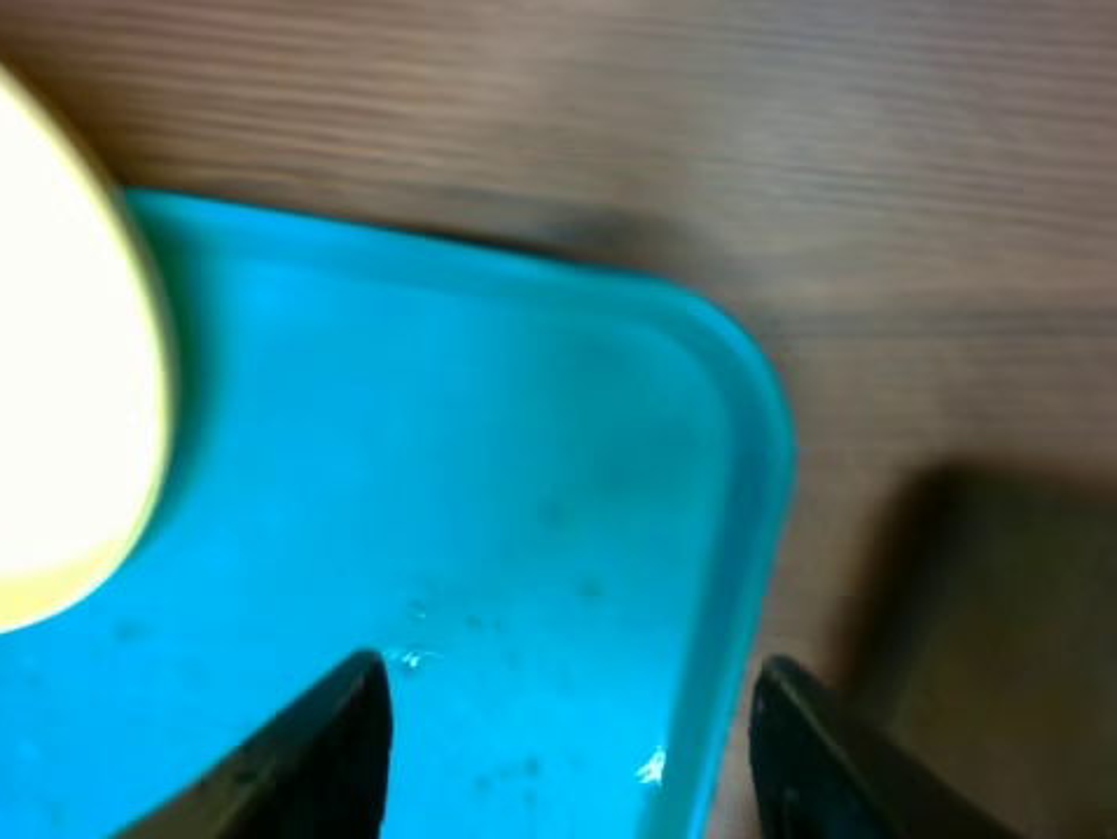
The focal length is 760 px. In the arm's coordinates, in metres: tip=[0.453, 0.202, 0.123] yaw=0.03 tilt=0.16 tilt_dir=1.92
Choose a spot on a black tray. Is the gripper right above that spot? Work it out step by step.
Black tray: at (1090, 629)
Going straight down, the gripper lands at: (593, 418)
Error right in the image ~ 0.144 m
Error up in the image ~ -0.059 m
Image right, in the arm's axes = (cos(yaw), sin(yaw)) = (cos(0.03), sin(0.03)) = (1.000, 0.030)
Image up, in the arm's axes = (-sin(yaw), cos(yaw)) = (-0.030, 1.000)
Move = error right * image right + error up * image up = 0.144 * (1.000, 0.030) + (-0.059) * (-0.030, 1.000) = (0.146, -0.055) m
New position = tip + move = (0.453, 0.202) + (0.146, -0.055) = (0.599, 0.147) m
Distance to move = sqrt(0.146**2 + (-0.055)**2) = 0.156 m
Lined up (within 0.02 m)? 0.156 >= 0.02, so no
